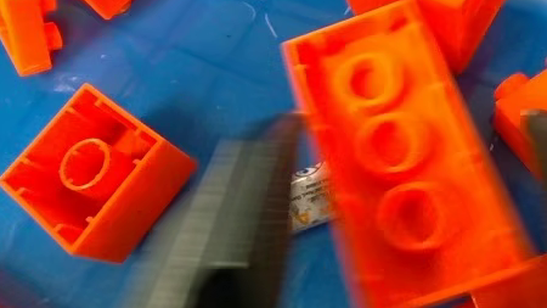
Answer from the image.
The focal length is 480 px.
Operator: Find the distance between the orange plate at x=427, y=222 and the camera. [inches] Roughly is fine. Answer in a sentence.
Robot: The orange plate at x=427, y=222 lies at roughly 4 in from the camera.
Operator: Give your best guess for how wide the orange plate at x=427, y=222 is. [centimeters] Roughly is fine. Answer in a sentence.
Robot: From the image, the width of the orange plate at x=427, y=222 is estimated at 3 cm.
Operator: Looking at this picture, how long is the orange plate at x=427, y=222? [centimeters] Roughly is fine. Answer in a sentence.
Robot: The true length of the orange plate at x=427, y=222, not its pixel size, is 6 cm.
